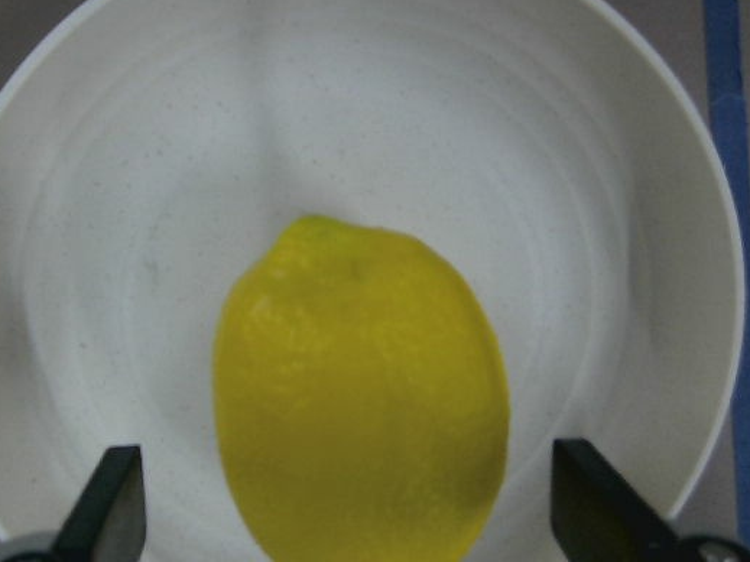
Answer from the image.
The side-to-side move that centers the gripper on the bowl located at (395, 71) is 0.6 inches right.
Along where the gripper points, the separation between its tips and the bowl is 1.0 inches.
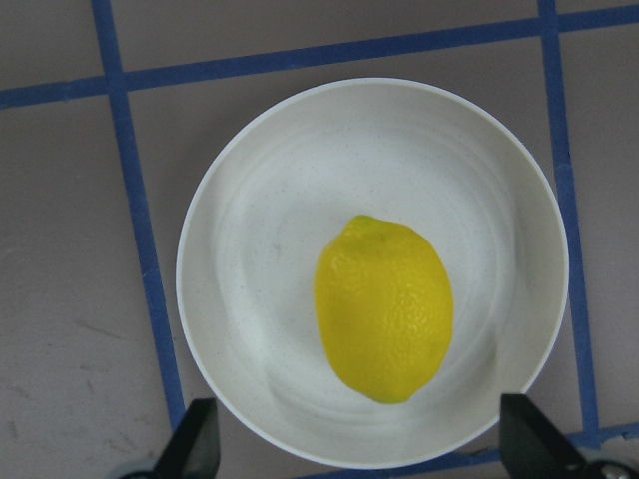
The side-to-side move that centers the gripper on the lemon is 0.6 inches right.
Along where the gripper points, the separation between its tips and the bowl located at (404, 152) is 3.9 inches.
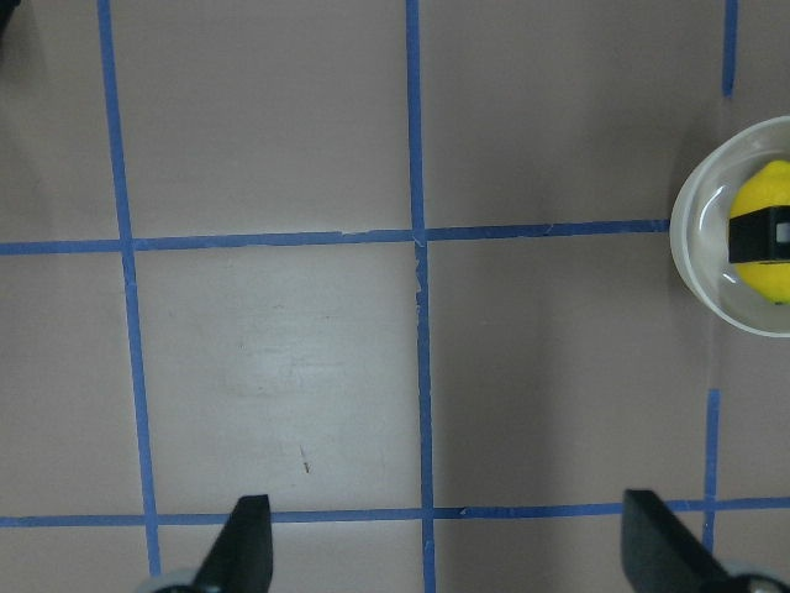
The side-to-side move that centers the gripper on the lemon located at (767, 190) is 9.5 inches right.
Along where the gripper points, the separation between its tips and the lemon located at (767, 190) is 9.9 inches.
